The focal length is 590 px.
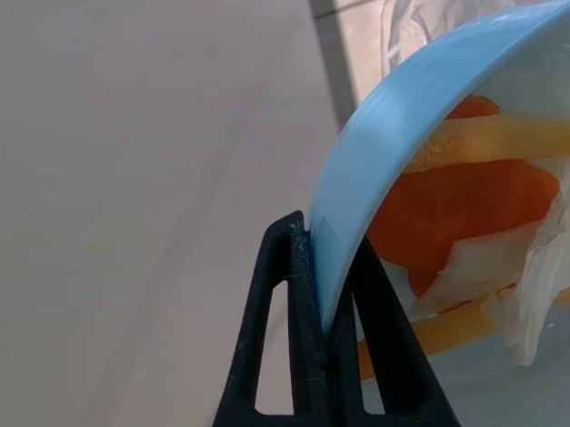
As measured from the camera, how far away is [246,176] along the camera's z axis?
0.342 meters

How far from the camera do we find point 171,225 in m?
0.309

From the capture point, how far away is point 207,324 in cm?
32.6

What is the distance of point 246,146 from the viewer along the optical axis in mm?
346

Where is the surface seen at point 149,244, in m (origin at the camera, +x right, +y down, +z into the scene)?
(-0.072, 0.017, 0.311)

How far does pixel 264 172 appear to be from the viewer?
14.19 inches

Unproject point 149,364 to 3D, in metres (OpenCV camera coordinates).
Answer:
(-0.074, 0.083, 0.316)

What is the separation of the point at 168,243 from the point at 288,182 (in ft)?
0.341

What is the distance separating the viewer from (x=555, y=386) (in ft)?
0.519

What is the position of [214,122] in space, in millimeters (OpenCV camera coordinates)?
(-38, -48, 322)

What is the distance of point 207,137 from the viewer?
315 millimetres

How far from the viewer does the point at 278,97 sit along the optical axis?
0.386 metres

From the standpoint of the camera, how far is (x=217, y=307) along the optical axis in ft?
1.072
